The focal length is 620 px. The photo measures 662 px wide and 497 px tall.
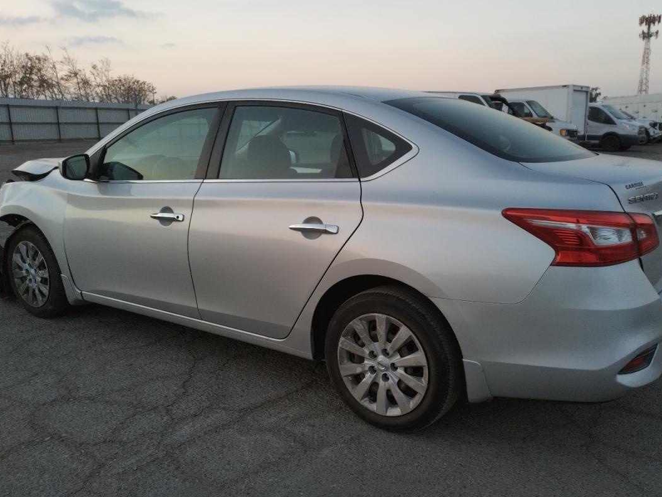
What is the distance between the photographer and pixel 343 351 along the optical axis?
9.86 ft

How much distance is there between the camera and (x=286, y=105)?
335cm

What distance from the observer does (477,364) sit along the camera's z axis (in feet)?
8.54

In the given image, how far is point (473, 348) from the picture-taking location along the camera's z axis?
2.59 metres

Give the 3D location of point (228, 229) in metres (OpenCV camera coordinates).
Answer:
(-0.54, -0.10, 3.29)

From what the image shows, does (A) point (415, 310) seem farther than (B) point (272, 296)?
No

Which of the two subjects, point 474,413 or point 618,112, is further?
point 618,112

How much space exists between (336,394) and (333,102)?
1.57 m

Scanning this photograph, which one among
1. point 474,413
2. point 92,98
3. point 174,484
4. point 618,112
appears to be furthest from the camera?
point 92,98

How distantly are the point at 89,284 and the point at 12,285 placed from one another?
109cm

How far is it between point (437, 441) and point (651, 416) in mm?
1137

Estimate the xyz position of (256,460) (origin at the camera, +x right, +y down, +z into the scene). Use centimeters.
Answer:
(-33, 95, 276)

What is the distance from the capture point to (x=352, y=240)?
111 inches

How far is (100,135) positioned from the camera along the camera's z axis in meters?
39.4

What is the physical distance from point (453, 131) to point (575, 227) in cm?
79

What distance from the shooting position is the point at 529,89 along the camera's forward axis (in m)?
24.6

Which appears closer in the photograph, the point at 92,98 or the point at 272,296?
the point at 272,296

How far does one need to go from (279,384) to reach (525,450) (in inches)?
55.2

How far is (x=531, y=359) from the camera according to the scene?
2.49 meters

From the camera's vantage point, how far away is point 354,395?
3.01 metres

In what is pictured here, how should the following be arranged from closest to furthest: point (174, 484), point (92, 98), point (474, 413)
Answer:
point (174, 484) → point (474, 413) → point (92, 98)

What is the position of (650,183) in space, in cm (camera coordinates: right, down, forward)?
(137, -28, 263)

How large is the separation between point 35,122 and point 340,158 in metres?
36.7
